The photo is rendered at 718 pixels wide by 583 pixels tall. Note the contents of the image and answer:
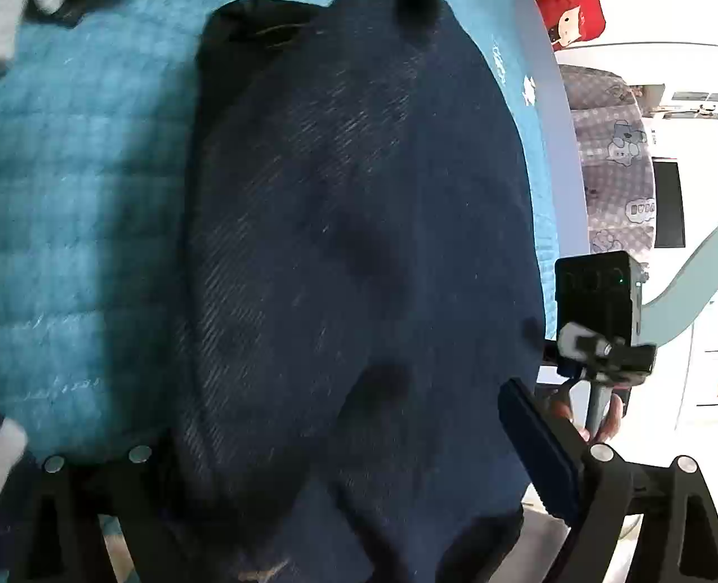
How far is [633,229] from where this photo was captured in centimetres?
58.7

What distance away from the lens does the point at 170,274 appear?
0.09 metres

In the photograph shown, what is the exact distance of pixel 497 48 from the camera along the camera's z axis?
403 millimetres

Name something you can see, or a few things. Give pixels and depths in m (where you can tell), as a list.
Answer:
- red cushion (573, 16)
- folded navy garment (355, 240)
- grey checked cloth (613, 150): 0.547 m
- teal quilted bed cover (54, 195)

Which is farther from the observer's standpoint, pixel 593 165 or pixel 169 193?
pixel 593 165

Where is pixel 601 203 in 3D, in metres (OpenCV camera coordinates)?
(0.530, -0.193, 0.597)

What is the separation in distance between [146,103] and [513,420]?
6.17 inches

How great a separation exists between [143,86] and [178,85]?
0.043ft

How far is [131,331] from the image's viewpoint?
0.09 meters

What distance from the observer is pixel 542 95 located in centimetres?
60.2

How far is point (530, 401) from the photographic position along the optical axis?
0.308ft

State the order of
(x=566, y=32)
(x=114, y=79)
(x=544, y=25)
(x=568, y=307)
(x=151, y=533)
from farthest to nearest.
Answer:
(x=566, y=32) → (x=544, y=25) → (x=568, y=307) → (x=114, y=79) → (x=151, y=533)

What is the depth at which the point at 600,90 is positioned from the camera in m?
0.56

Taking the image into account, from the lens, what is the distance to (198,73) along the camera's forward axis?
0.09 meters

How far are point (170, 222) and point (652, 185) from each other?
0.84 metres

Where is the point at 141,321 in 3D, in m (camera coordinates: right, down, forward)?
(-0.065, 0.009, 0.087)

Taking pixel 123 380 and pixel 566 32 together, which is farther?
pixel 566 32

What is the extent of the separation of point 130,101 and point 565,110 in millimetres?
804
